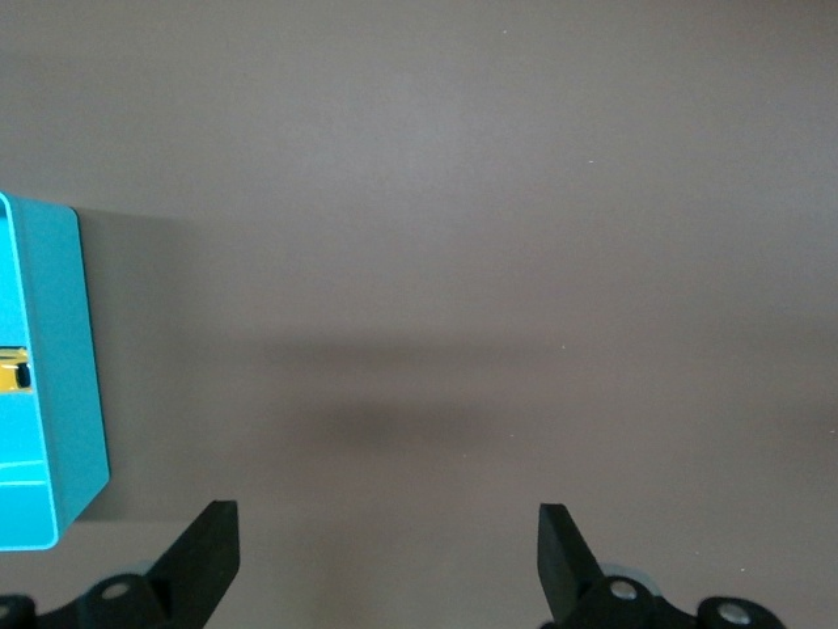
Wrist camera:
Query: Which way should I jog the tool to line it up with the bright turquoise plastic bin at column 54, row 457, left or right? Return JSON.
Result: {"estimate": "left"}
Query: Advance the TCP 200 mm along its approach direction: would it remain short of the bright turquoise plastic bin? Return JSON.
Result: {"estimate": true}
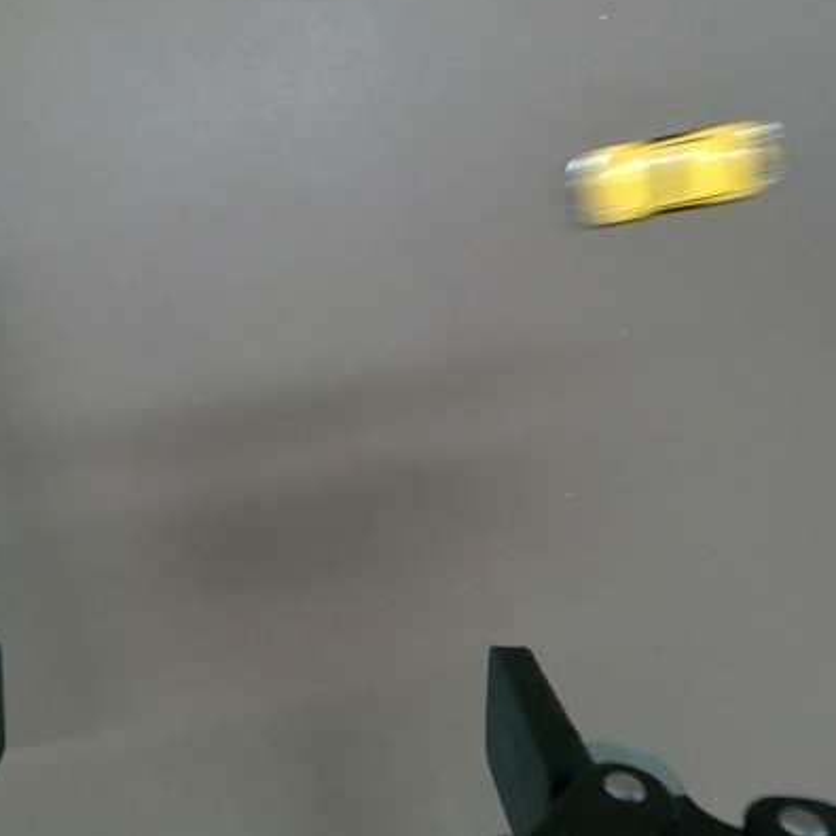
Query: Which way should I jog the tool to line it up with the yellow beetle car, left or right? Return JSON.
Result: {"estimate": "right"}
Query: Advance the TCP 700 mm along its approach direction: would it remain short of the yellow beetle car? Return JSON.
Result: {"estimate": false}
